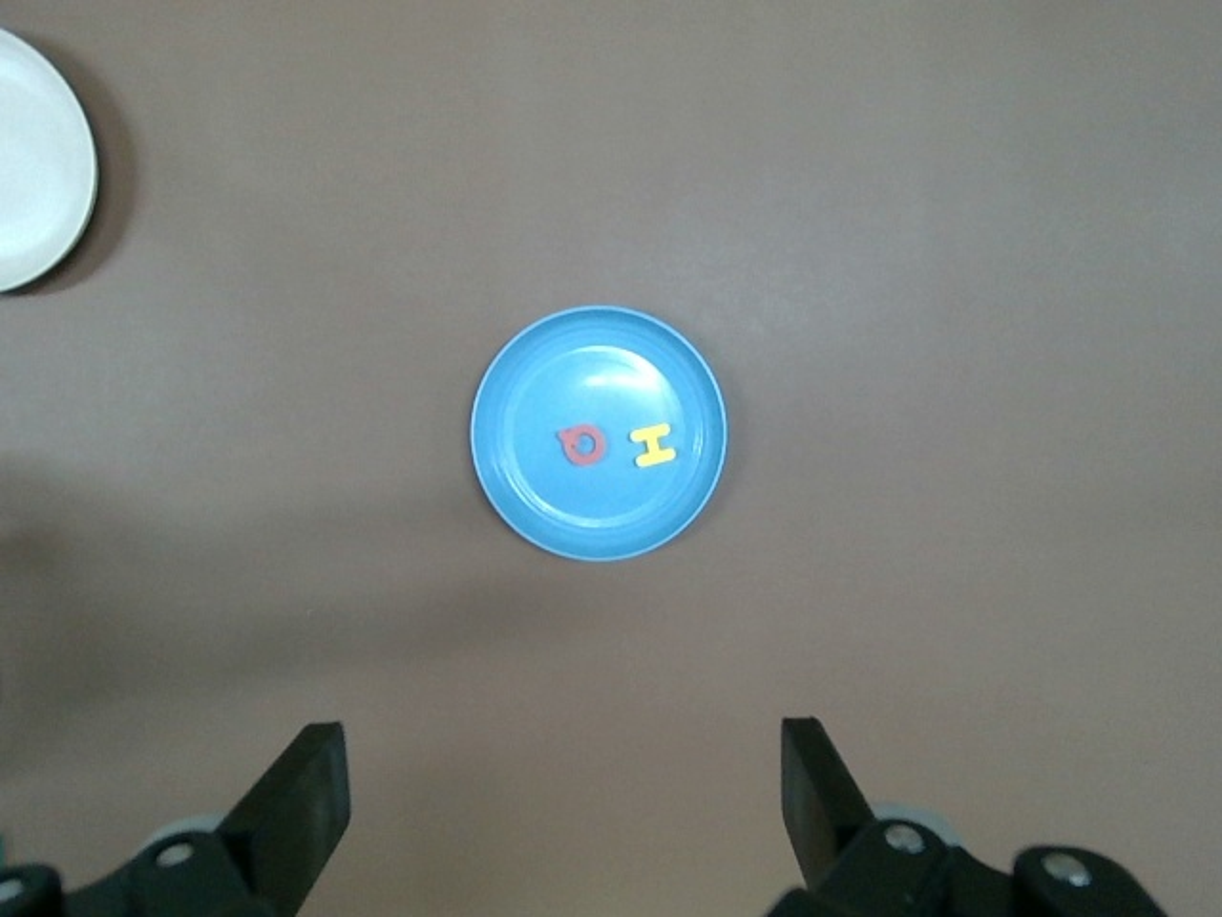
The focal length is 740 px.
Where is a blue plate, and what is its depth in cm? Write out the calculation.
Pixel: (600, 409)
Endpoints: (472, 433), (726, 433)
Size in pixels = 726 - 472 = 254 px
Actual size ≈ 19.7 cm
Depth = focal length * actual size / size in pixels = 740 * 19.7 / 254 = 57.4 cm
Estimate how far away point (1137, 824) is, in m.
0.636
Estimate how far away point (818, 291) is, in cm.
58.5
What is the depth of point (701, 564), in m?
0.607
